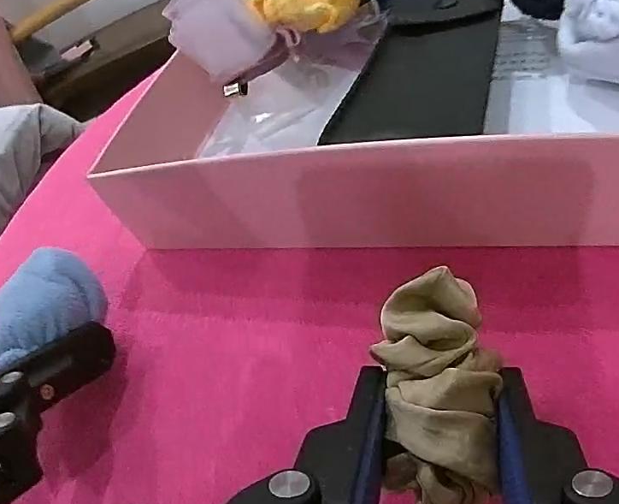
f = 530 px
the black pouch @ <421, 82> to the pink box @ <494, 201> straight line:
60mm
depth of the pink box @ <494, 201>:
147mm
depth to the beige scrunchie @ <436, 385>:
101mm
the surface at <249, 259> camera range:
203mm
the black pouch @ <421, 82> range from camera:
182mm
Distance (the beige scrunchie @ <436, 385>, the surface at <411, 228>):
75mm
